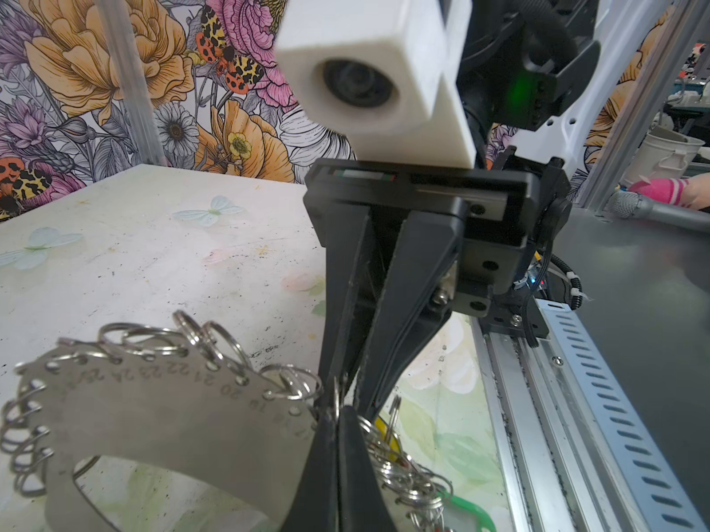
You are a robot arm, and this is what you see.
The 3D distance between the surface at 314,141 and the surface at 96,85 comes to 464 millimetres.
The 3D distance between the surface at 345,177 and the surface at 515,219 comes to 73 millimetres.
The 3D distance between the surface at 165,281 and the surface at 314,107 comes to 372 millimetres.
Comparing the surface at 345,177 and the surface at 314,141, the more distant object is the surface at 314,141.
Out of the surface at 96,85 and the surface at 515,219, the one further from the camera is the surface at 96,85.
